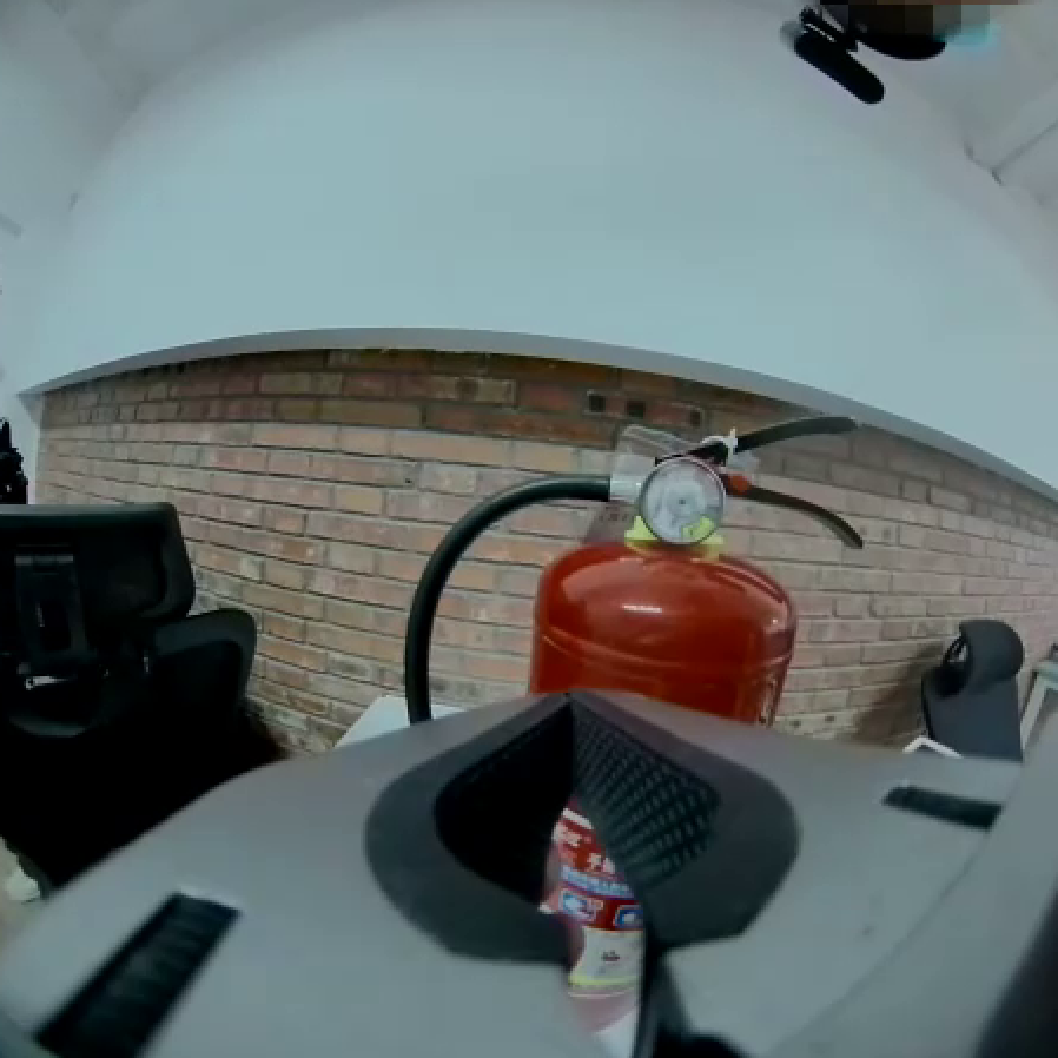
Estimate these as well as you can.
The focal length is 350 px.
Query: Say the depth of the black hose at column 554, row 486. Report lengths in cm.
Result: 17.9 cm
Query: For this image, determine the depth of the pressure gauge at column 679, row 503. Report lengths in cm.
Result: 14.8 cm
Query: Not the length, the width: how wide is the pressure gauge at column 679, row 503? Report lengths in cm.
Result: 3.7 cm
